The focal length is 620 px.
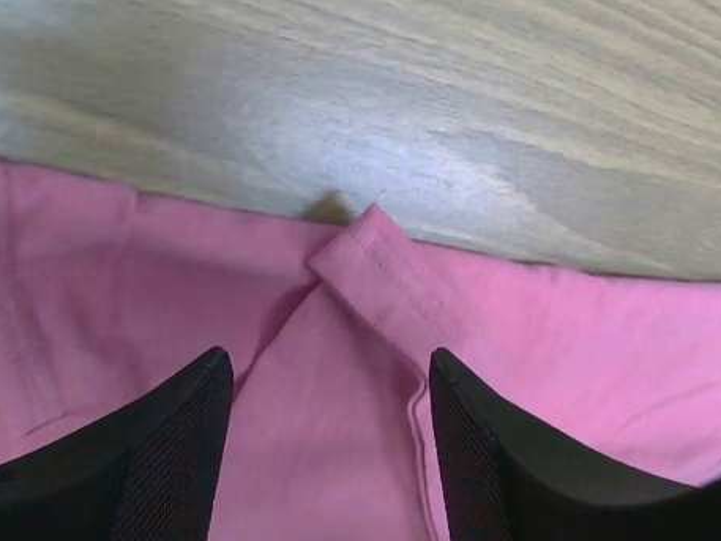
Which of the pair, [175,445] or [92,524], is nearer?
[92,524]

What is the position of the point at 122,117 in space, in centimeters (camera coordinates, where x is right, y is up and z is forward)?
(-6.2, 4.0, 16.0)

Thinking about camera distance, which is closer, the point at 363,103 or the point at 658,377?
the point at 363,103

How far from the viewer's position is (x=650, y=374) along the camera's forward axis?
267mm

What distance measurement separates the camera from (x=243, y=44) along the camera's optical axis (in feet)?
0.550

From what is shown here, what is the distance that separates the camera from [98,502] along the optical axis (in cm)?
6.9

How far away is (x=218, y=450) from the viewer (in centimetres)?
12.8

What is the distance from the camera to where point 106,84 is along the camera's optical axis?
156mm

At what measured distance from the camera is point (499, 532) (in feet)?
0.245

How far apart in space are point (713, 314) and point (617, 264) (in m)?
0.060

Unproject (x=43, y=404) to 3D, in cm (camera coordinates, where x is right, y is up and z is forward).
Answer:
(-8.2, -3.5, 15.6)

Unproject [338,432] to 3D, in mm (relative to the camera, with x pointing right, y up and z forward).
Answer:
(-7, -53, 201)

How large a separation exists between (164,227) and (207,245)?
0.043ft

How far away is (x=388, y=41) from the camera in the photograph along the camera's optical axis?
0.184 m

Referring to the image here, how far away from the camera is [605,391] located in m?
0.258

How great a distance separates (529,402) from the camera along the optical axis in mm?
240

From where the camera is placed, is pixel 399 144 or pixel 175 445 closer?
pixel 175 445

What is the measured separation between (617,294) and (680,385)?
0.251ft

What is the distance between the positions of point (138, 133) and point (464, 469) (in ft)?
0.394

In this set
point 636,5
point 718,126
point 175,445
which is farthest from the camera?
point 718,126

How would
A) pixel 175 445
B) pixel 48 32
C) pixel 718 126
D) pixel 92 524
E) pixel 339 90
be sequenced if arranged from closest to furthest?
1. pixel 92 524
2. pixel 175 445
3. pixel 48 32
4. pixel 339 90
5. pixel 718 126

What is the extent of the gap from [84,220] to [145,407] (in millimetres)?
69
